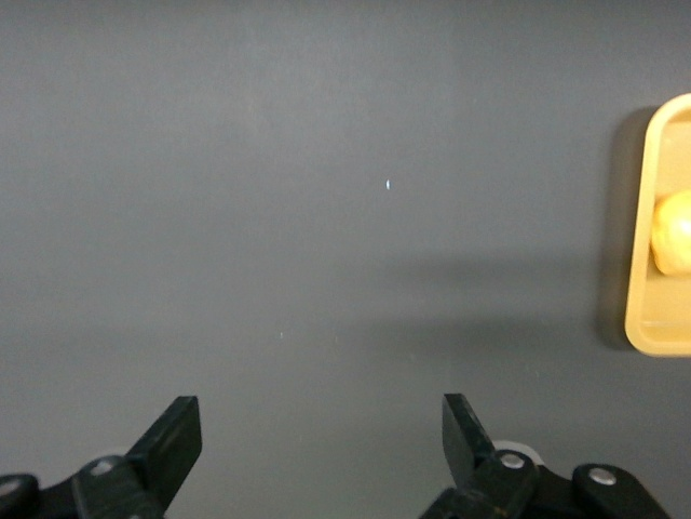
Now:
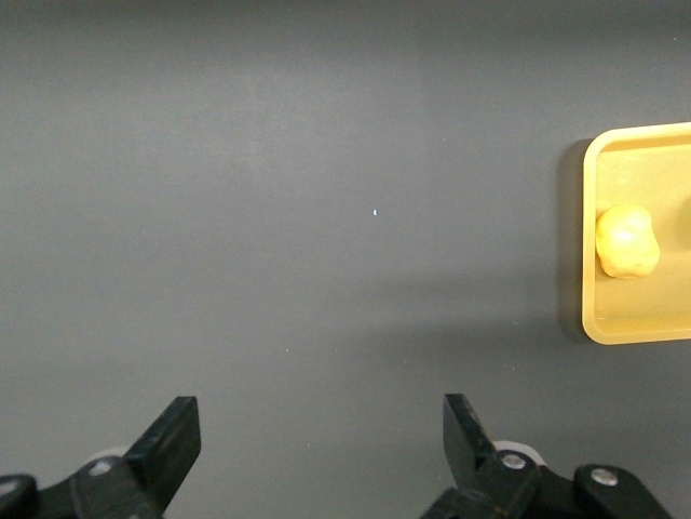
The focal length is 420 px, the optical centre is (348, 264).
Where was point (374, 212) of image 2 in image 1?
[386, 183]
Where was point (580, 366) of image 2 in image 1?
[616, 375]
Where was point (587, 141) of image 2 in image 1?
[652, 108]
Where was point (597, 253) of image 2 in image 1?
[652, 246]
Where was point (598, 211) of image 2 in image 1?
[658, 196]
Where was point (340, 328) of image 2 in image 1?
[342, 314]
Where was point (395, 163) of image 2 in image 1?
[415, 127]
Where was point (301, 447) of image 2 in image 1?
[293, 439]
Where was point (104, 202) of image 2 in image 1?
[85, 158]
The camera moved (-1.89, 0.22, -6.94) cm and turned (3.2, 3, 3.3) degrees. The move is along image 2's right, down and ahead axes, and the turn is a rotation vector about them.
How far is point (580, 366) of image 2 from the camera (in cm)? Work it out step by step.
In image 1: (616, 375)
Lens distortion: small
Corrected for the turn = (616, 375) rotated by (-3.2, -3, -3.3) degrees = (596, 382)
Shift in x = 596 - 580 = 16 px
Pixels from centre = 596 - 348 = 248 px
Depth = (focal length * move right - pixels from centre * move ahead) / shift = (420 * (-1.89) - 248 * (-6.94)) / 16 = (-793.8 - (-1721.12)) / 16 = 927.32 / 16 = 58.0 cm
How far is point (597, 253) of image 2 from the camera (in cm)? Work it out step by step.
In image 1: (652, 246)
Lens distortion: small
Corrected for the turn = (652, 246) rotated by (-3.2, -3, -3.3) degrees = (618, 253)
Shift in x = 618 - 597 = 21 px
Pixels from centre = 618 - 348 = 270 px
Depth = (focal length * move right - pixels from centre * move ahead) / shift = (420 * (-1.89) - 270 * (-6.94)) / 21 = (-793.8 - (-1873.8)) / 21 = 1080 / 21 = 51.4 cm
